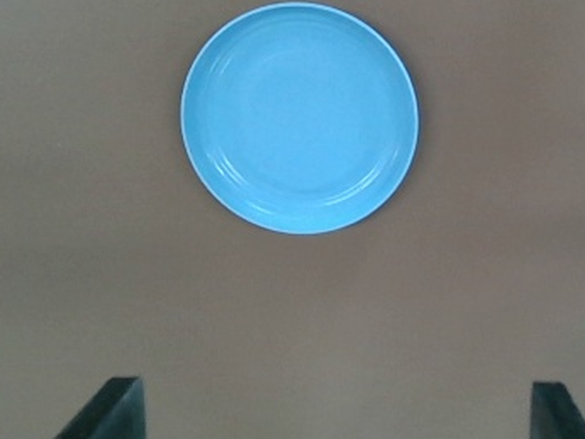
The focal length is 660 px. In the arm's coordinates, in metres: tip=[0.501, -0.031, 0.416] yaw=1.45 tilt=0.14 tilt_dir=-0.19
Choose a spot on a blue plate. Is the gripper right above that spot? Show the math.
Blue plate: at (297, 116)
Going straight down, the gripper lands at: (374, 108)
Error right in the picture ≈ -0.066 m
Error up in the picture ≈ -0.006 m
Picture right, in the arm's axes = (cos(yaw), sin(yaw)) = (cos(1.45), sin(1.45)) = (0.121, 0.993)
Picture up, in the arm's axes = (-sin(yaw), cos(yaw)) = (-0.993, 0.121)
Move = error right × picture right + error up × picture up = -0.066 × (0.121, 0.993) + (-0.006) × (-0.993, 0.121) = (-0.002, -0.066) m
New position = tip + move = (0.501, -0.031) + (-0.002, -0.066) = (0.499, -0.097) m
Length of the move = √((-0.002)² + (-0.066)²) = 0.066 m
Lined up (within 0.02 m)? 0.066 ≥ 0.02, so no
